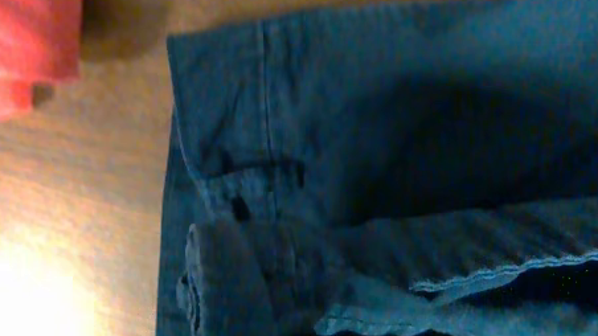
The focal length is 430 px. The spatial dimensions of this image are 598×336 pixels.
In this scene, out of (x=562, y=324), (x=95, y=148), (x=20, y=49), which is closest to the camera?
(x=20, y=49)

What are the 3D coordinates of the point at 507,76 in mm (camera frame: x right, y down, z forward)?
(95, -43, 204)

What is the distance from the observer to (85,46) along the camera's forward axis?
0.671 ft

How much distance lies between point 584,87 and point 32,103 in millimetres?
264

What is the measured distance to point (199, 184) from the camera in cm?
19.9

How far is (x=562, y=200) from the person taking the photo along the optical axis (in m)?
0.190

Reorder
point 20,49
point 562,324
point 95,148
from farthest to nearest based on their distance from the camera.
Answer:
point 95,148 > point 562,324 > point 20,49

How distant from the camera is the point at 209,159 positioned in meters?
0.199

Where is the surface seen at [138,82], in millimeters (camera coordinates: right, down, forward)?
(-80, -42, 206)

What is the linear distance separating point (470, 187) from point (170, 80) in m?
0.152

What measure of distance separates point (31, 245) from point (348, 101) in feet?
0.565

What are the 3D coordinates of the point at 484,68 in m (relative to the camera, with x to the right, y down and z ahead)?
(0.085, -0.046, 0.203)

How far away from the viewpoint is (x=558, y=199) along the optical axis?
0.675ft

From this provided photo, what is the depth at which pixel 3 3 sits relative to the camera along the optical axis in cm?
15.0

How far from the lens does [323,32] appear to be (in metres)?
0.200

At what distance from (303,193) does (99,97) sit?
0.111 metres

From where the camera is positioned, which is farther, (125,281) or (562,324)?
(125,281)

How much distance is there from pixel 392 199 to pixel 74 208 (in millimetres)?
155

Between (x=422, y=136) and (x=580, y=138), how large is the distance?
0.072 m

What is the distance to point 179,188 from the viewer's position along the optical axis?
206 millimetres

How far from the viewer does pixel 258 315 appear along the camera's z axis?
0.249 feet

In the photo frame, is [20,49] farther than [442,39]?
No
